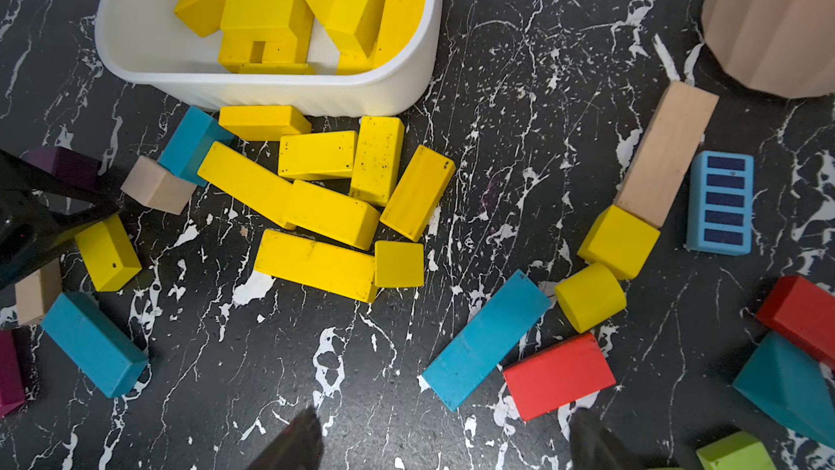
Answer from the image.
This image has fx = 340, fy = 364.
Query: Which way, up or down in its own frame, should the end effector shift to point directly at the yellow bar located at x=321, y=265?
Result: down
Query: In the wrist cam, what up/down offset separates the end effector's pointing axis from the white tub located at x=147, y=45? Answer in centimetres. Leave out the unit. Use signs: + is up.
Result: +9.2
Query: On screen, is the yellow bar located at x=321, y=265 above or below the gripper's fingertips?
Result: above
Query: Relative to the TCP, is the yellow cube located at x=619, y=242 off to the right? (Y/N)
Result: Y
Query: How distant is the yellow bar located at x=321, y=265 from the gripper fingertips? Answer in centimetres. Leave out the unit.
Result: 17.0
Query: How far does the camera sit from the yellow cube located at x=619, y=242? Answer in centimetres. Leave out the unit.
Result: 19.7
